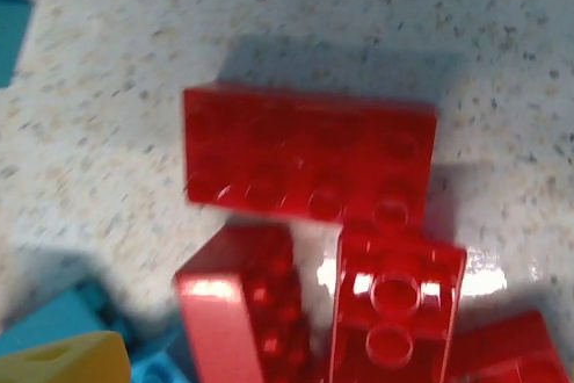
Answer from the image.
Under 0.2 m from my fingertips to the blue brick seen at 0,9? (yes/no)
yes
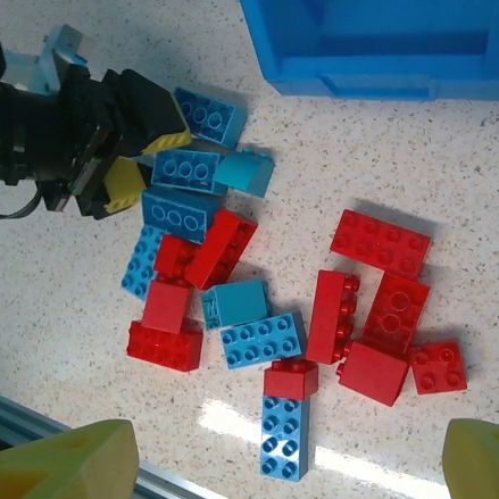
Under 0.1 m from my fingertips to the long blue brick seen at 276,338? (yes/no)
no
